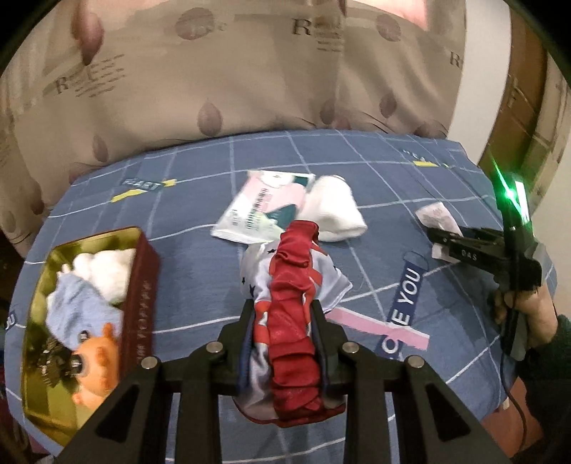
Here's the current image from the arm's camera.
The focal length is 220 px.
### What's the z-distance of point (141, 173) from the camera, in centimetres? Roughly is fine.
About 35 centimetres.

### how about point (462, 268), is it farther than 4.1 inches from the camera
Yes

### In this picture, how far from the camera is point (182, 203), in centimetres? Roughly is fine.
Roughly 29 centimetres.

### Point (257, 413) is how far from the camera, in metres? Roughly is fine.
About 0.08 metres from the camera.

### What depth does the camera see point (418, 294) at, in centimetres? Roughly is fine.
20 centimetres, roughly.

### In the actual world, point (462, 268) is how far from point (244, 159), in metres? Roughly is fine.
0.39 metres or so.

